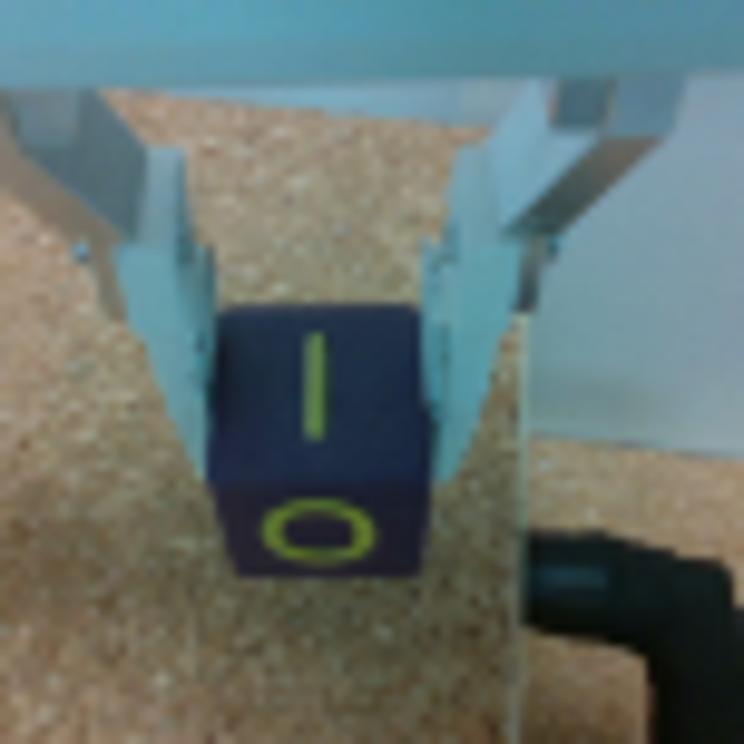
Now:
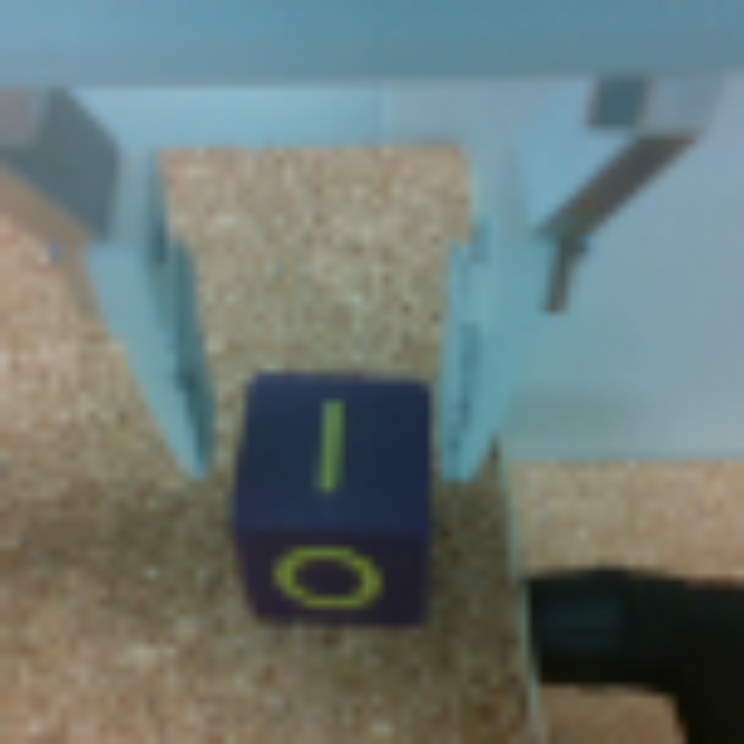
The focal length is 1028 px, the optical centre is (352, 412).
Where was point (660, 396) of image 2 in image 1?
[682, 390]
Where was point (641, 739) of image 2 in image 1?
[620, 704]
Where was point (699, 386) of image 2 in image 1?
[721, 385]
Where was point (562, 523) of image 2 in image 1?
[574, 499]
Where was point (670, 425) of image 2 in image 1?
[688, 419]
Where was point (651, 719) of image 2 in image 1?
[632, 687]
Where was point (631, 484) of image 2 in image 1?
[644, 470]
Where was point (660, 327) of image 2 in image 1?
[690, 325]
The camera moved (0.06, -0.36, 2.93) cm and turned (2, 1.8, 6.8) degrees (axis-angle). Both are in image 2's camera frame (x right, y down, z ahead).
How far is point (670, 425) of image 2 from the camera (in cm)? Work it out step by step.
Same point in image 1: (688, 419)
Lens distortion: small
Corrected for the turn = (688, 419) rotated by (-2, -1.8, -6.8) degrees = (653, 417)
Parallax in x = 653 - 670 = -17 px
Pixels from centre = 653 - 352 = 301 px
Depth = (focal length * move right - pixels from centre * move ahead) / parallax = (1028 * 0.06 - 301 * 2.93) / (-17) = (61.68 - 881.93) / (-17) = -820.25 / (-17) = 48.2 cm
